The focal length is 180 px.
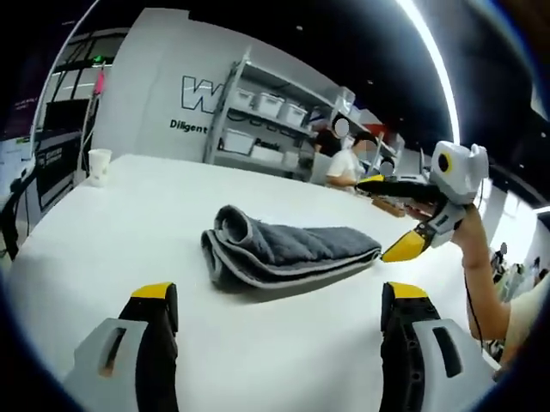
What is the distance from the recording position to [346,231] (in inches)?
15.97

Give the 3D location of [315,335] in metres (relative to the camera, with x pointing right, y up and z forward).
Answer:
(0.042, -0.147, 0.166)

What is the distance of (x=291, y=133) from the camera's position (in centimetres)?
288.8

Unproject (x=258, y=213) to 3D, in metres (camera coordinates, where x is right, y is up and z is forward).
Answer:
(-0.052, -0.019, 0.467)

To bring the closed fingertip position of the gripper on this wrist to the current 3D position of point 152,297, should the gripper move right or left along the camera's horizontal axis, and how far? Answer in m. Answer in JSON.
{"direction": "left", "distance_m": 0.069}

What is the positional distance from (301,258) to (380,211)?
1.111 meters

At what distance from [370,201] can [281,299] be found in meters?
1.531

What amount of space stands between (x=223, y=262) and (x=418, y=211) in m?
0.300

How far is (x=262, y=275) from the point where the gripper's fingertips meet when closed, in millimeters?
90

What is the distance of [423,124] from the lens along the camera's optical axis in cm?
288.6

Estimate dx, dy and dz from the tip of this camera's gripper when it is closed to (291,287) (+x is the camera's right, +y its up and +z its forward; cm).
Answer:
(2.1, -6.5, 11.7)

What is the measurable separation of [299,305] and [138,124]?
8.172ft

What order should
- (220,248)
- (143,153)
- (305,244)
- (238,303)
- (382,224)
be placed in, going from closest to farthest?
(238,303)
(220,248)
(305,244)
(382,224)
(143,153)

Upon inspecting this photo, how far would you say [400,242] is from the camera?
0.156 meters

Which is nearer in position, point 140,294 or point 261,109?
point 140,294

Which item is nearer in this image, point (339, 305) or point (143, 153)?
point (339, 305)

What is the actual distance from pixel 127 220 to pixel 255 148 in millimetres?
2156

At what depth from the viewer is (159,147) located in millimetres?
1947

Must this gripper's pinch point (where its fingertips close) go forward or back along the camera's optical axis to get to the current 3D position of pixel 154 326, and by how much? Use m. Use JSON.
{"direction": "back", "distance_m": 0.063}

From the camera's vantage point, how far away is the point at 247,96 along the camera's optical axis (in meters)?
1.887

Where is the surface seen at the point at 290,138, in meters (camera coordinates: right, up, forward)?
(0.207, 1.135, 2.931)

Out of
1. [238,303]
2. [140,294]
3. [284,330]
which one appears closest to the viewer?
[140,294]

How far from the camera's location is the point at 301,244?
0.281 m

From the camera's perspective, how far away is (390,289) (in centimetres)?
8.8

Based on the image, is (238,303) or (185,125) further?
(185,125)

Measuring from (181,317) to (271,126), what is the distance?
9.398 feet

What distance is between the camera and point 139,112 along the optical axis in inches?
59.76
